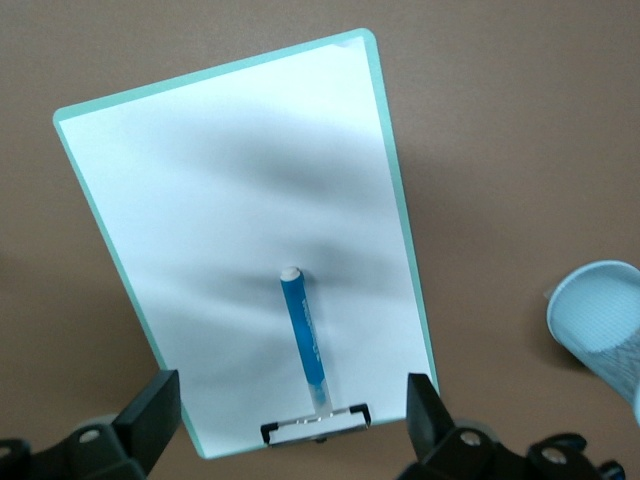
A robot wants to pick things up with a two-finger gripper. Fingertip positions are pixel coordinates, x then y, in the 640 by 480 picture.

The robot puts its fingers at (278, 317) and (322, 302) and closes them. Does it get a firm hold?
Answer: Yes

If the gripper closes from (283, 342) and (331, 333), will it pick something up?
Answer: Yes

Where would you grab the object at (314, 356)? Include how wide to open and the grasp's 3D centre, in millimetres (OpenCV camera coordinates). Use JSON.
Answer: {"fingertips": [[283, 337], [329, 328]], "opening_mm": 38, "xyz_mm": [-13, 73, 309]}

